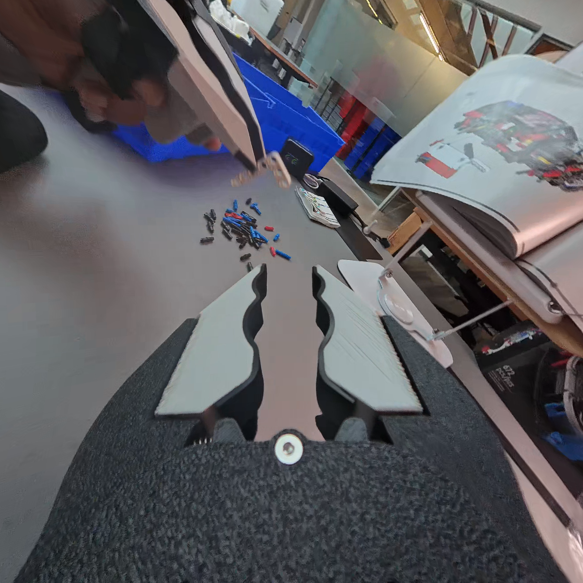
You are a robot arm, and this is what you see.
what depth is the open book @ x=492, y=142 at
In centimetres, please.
27.8 centimeters
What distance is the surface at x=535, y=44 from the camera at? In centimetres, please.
269.5 centimeters
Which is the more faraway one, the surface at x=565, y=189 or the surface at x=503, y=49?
The surface at x=503, y=49
